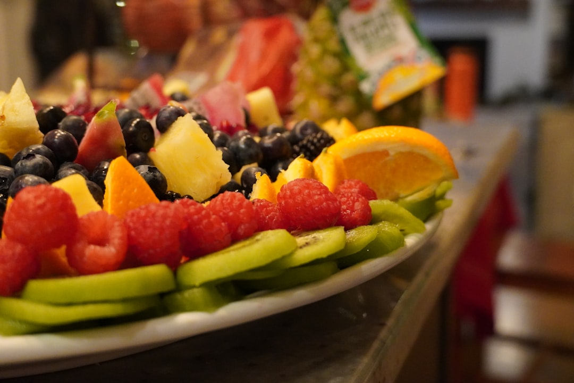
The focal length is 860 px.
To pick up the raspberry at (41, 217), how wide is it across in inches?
Roughly 0.9 inches
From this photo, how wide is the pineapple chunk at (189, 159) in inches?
Roughly 1.4 inches
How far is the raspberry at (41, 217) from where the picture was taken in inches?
Roughly 11.5 inches
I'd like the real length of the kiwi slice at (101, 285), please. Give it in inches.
Roughly 2.0 inches
